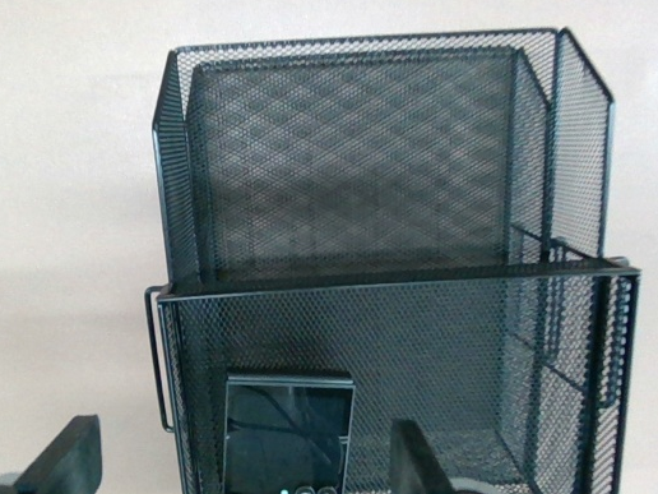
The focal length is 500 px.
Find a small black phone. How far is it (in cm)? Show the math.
Position in the image: (288, 435)
Opposite edges: (225, 439), (347, 443)
Size in pixels = sqrt((347 - 225)^2 + (443 - 439)^2) = 122 px
True size: about 7.0 cm
Depth = focal length * true size / size in pixels = 500 * 7.0 / 122 = 28.7 cm
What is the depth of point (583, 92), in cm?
28.0
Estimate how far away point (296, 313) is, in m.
0.410
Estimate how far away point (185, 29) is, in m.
0.367
